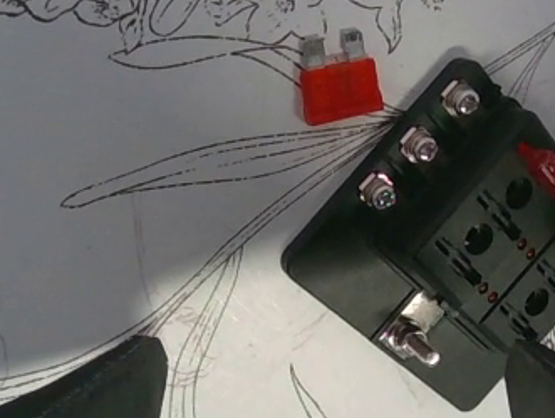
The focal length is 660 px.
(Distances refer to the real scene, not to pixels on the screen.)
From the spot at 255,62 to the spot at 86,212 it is 0.049 meters.
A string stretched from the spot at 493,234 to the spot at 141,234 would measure 0.084 meters.
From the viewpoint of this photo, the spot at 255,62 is 0.149 meters away.
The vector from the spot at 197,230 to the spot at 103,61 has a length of 0.042 meters.
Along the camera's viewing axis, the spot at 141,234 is 0.153 meters out.
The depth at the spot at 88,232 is 0.149 meters.
